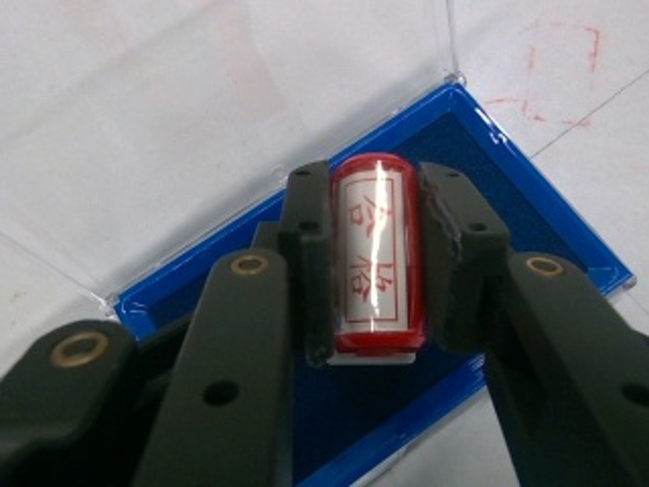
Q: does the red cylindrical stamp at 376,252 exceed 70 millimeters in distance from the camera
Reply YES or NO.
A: YES
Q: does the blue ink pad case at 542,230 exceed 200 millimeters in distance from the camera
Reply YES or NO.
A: NO
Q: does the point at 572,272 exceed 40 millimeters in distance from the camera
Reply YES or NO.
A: YES
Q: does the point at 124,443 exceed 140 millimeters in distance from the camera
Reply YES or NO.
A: NO
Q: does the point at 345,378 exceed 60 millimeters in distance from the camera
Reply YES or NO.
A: YES
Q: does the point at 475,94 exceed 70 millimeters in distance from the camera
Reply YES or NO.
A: YES
